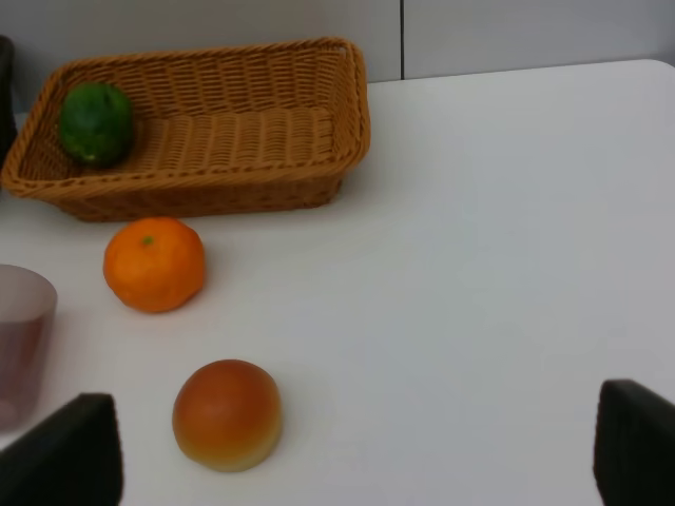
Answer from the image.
1. From the wrist camera view, how far is the pink bottle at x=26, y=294 from the fingertips in metres?
0.391 meters
2. From the wrist camera view, how far is the fruit at x=153, y=264 from the fingertips in metres?
0.344 meters
